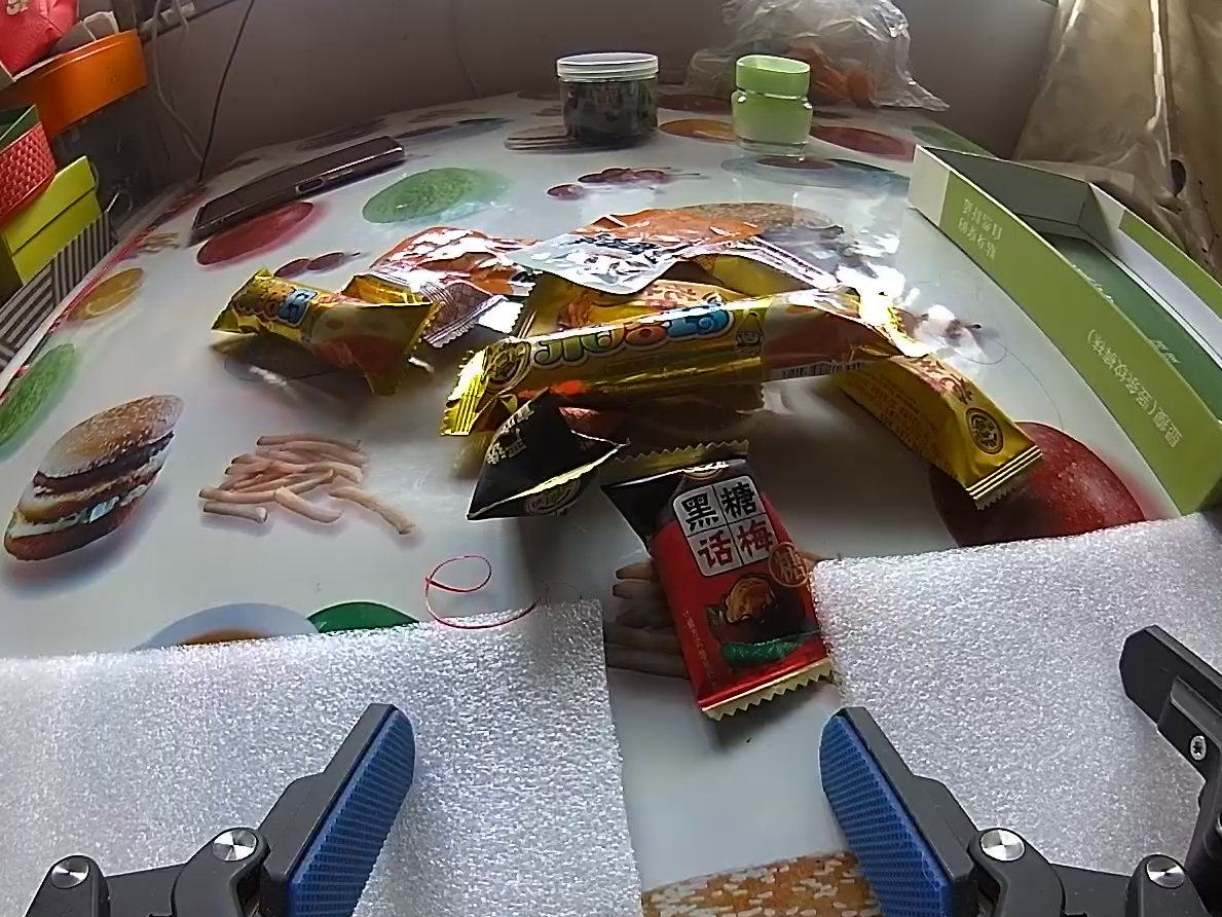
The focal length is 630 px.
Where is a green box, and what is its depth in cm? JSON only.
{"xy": [1081, 247], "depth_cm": 27.5}
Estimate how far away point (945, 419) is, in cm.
15.7
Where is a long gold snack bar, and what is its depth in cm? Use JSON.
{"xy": [933, 409], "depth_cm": 15.9}
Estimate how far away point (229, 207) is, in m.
0.345
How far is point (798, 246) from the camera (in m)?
0.255
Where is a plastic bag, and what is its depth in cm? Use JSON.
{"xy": [848, 38], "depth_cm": 39.8}
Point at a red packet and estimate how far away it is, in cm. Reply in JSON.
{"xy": [733, 577], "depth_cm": 13.4}
